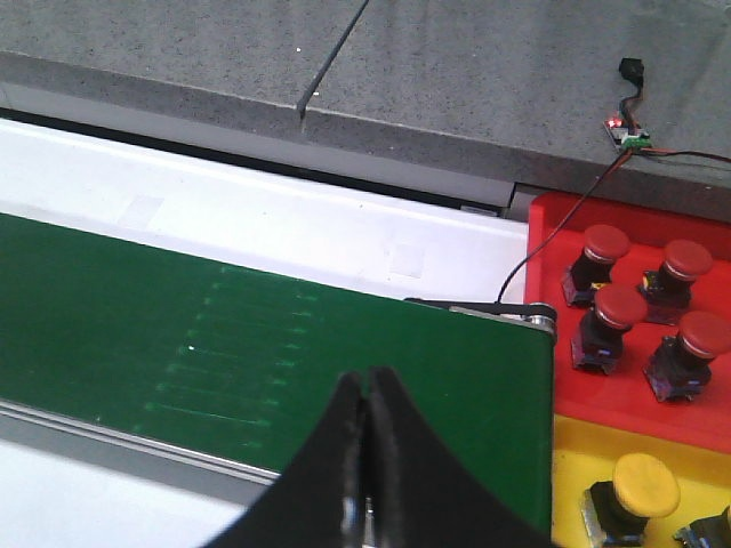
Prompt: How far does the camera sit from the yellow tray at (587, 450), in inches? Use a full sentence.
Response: The distance from the camera to the yellow tray at (587, 450) is 16.5 inches.

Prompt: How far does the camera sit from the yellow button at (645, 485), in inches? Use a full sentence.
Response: The distance from the camera to the yellow button at (645, 485) is 13.0 inches.

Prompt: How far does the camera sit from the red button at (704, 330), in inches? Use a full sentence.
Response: The distance from the camera to the red button at (704, 330) is 16.1 inches.

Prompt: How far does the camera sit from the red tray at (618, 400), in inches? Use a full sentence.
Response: The distance from the camera to the red tray at (618, 400) is 17.8 inches.

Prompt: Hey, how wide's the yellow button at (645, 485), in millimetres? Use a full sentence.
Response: From the image, the width of the yellow button at (645, 485) is estimated at 36 millimetres.

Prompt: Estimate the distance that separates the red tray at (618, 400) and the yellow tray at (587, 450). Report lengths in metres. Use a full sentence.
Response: Taking depth into account, the red tray at (618, 400) and the yellow tray at (587, 450) are 0.058 metres apart.

